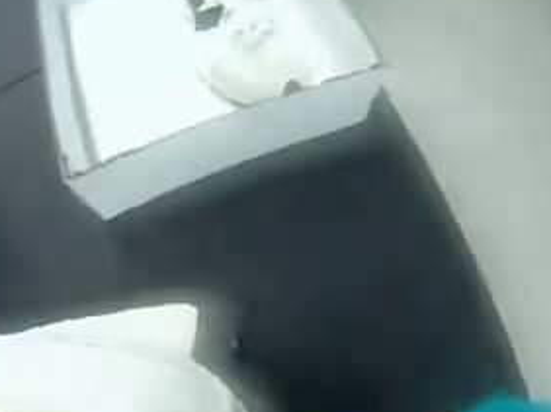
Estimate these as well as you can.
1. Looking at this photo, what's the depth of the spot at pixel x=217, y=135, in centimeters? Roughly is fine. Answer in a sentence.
The spot at pixel x=217, y=135 is at a depth of 35 centimeters.
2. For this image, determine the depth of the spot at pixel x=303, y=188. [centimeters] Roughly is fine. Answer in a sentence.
The spot at pixel x=303, y=188 is at a depth of 41 centimeters.
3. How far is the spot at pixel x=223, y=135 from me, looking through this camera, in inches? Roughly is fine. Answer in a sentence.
The distance from the camera to the spot at pixel x=223, y=135 is 14 inches.
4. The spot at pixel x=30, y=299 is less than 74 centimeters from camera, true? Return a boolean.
True
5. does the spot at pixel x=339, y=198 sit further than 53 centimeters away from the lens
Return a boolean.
False
